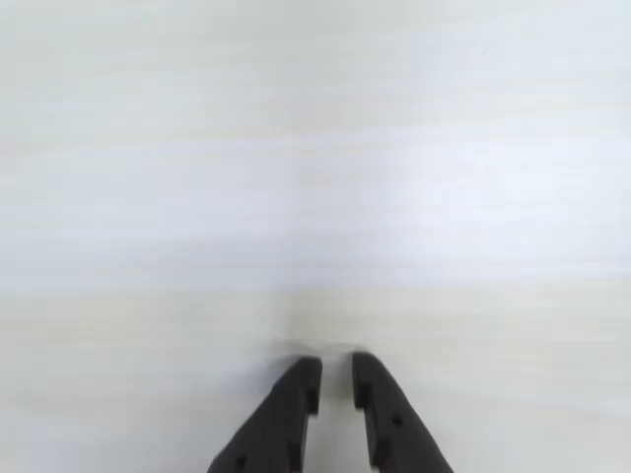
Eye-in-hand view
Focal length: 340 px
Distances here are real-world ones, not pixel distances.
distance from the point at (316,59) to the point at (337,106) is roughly 19 mm
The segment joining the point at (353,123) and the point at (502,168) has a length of 52 mm.
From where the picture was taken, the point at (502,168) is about 115 mm away.
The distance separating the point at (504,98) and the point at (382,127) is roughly 41 mm.
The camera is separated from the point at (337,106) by 123 mm.
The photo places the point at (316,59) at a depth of 123 mm.
